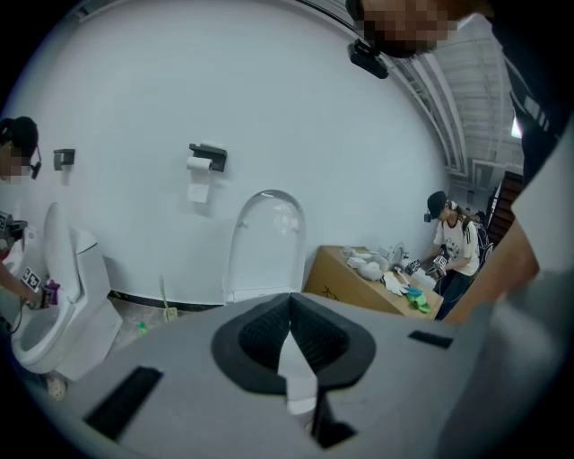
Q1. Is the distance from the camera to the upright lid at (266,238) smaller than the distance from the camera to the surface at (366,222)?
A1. yep

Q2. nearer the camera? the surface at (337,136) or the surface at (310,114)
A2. The surface at (310,114).

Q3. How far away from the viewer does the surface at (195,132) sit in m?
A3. Roughly 0.501 meters.

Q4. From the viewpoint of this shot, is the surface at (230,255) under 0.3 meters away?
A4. nope

